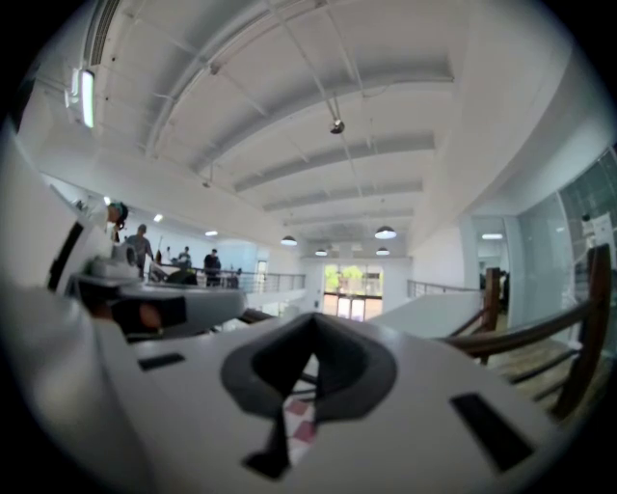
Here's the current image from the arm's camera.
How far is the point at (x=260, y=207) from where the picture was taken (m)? 5.672 meters
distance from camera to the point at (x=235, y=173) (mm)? 3843 millimeters
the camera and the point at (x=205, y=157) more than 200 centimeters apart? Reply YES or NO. YES
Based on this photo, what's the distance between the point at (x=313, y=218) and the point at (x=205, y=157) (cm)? 449.8 centimeters
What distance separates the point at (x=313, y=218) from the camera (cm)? 625.3 centimeters
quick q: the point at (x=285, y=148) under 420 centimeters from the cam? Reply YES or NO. YES
